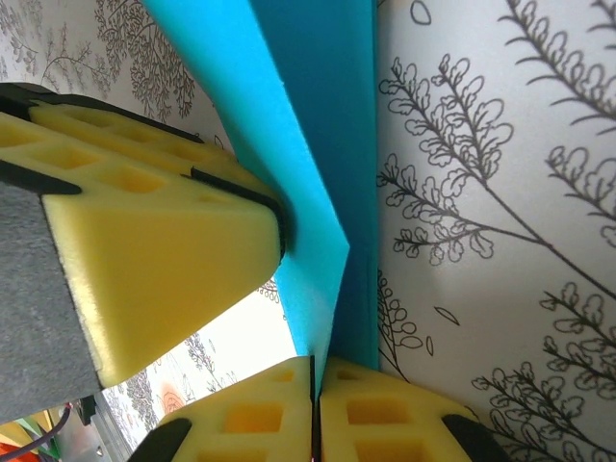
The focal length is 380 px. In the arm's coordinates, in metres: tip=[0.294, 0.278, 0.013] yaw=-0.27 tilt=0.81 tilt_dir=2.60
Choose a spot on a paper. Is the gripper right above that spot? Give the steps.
Paper: at (317, 192)
Where the gripper would land: (323, 368)
Offset right in the image ≈ 0.009 m
Offset up in the image ≈ 0.046 m
Image right, in the arm's axes = (cos(yaw), sin(yaw)) = (cos(-0.27), sin(-0.27)) = (0.964, -0.267)
Image up, in the arm's axes = (-sin(yaw), cos(yaw)) = (0.267, 0.964)
Move = offset right * image right + offset up * image up = 0.009 * (0.964, -0.267) + 0.046 * (0.267, 0.964) = (0.021, 0.042) m
Target = tip + move = (0.294, 0.278) + (0.021, 0.042) = (0.315, 0.320) m
Distance to move = sqrt(0.021^2 + 0.042^2) = 0.047 m
Lined up (within 0.02 m)? 0.047 >= 0.02, so no
